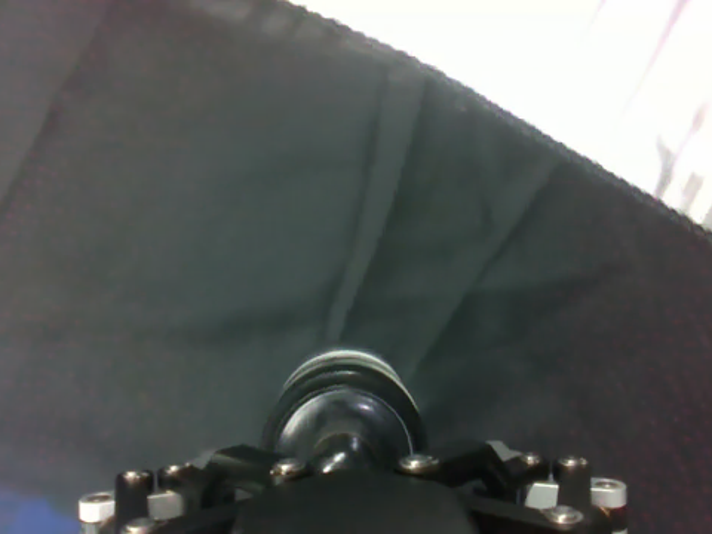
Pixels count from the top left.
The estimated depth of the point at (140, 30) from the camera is 35.9 centimeters.
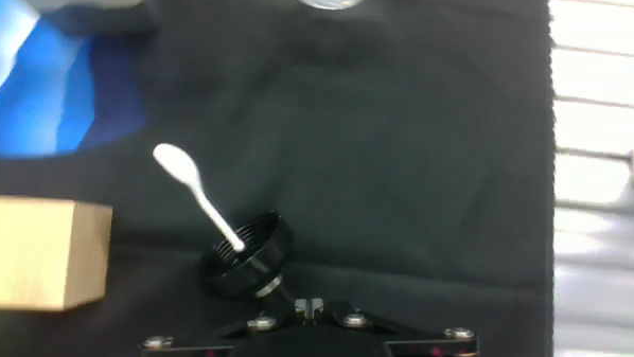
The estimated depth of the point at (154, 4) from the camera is 34.2 centimeters.
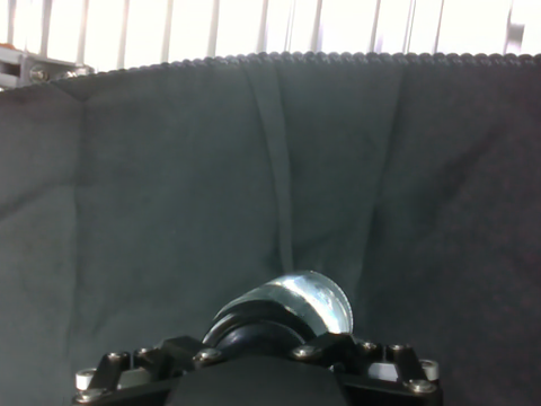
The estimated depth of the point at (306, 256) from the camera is 34.8 centimeters.
